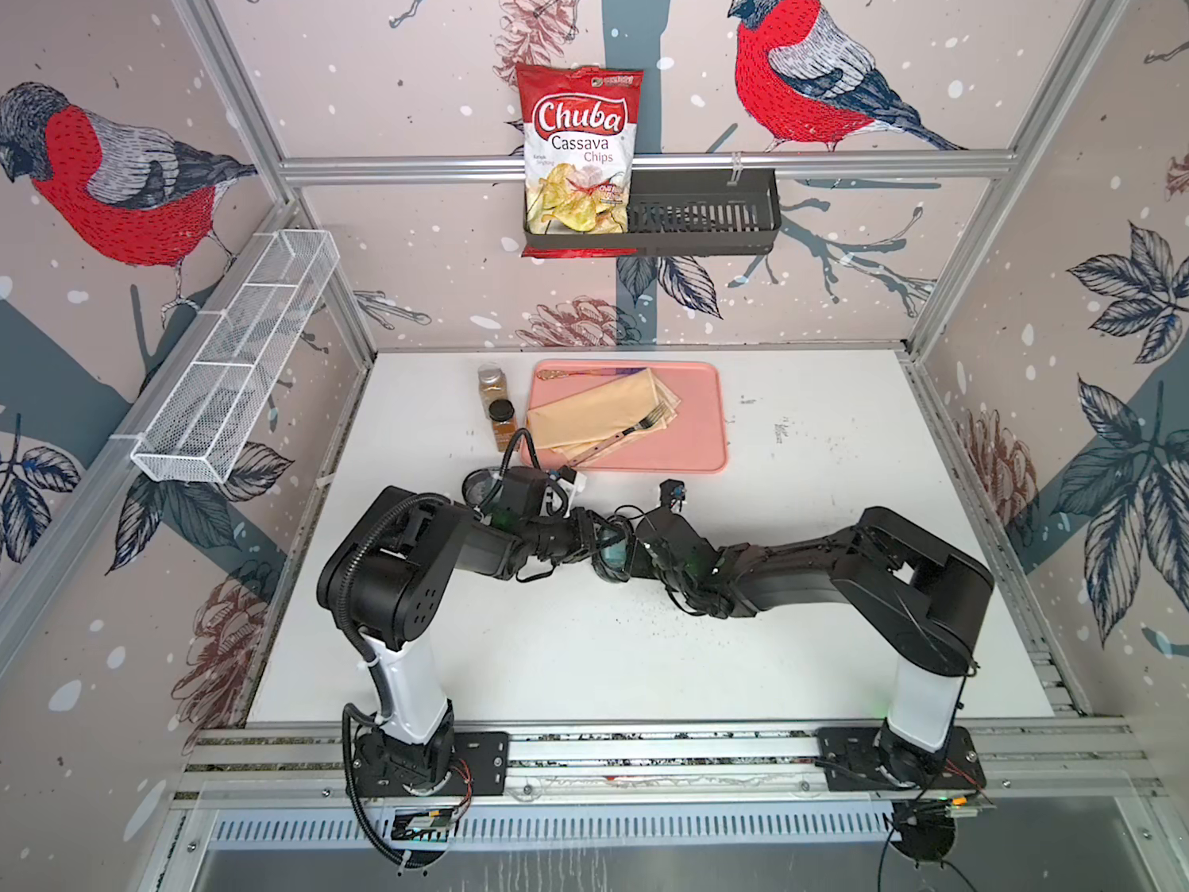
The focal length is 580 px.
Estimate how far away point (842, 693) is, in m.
0.81
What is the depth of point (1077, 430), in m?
0.83
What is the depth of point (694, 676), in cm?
82.7
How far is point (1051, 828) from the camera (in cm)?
71.2
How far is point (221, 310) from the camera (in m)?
0.78
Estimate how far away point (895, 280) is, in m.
1.15
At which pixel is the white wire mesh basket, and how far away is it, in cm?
(280, 276), 91.0 cm
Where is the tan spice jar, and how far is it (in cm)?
(492, 382), 104.6 cm
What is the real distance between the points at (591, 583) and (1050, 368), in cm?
78.0
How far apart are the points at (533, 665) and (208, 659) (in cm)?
44.7
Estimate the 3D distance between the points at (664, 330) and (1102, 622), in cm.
85.5
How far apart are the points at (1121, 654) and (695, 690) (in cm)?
57.2
